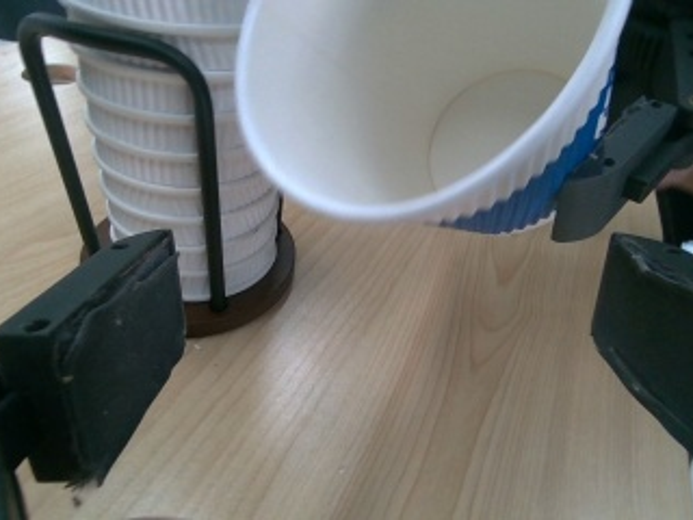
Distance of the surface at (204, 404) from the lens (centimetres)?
19.6 cm.
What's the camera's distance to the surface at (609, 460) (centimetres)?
I'd say 20.1 cm.
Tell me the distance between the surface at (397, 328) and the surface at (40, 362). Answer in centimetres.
I'd say 19.4 cm.
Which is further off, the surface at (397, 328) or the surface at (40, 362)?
The surface at (397, 328) sits farther back.
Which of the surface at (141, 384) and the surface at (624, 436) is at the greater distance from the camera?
The surface at (624, 436) lies farther out.
